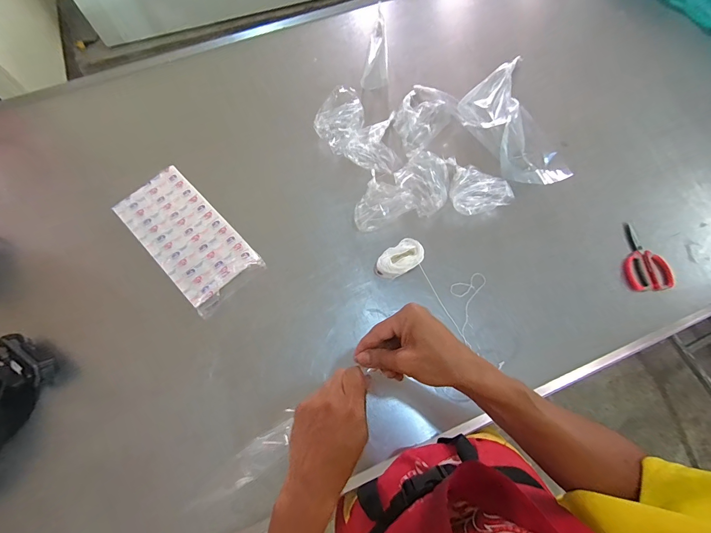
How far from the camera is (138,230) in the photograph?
2.344 feet

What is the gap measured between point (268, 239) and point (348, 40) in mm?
606

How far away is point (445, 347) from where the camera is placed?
0.344 m

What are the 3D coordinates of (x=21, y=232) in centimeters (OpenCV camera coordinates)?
(-72.5, -7.4, 74.0)

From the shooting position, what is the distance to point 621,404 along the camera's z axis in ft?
4.378

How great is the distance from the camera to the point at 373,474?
1.786 feet

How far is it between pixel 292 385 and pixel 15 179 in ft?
2.583

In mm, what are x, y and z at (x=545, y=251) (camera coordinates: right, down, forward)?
(389, -31, 701)

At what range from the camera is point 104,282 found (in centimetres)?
68.0

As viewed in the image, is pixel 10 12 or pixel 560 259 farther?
pixel 10 12

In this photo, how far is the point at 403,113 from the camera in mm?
796

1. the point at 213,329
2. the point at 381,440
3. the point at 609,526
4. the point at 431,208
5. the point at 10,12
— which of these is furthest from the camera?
the point at 10,12

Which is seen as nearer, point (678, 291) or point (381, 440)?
point (381, 440)

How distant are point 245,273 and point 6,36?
1762mm

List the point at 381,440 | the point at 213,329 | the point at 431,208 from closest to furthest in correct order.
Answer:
the point at 381,440, the point at 213,329, the point at 431,208

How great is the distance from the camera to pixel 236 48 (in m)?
0.934

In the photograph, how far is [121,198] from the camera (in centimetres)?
75.1

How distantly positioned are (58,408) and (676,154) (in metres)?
1.360

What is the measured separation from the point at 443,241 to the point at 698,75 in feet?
2.768

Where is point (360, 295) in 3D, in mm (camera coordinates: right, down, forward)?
(10, 58, 670)

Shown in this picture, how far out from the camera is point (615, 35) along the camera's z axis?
1.001m

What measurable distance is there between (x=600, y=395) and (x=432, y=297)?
1.172 meters

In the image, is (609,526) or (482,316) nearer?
(609,526)
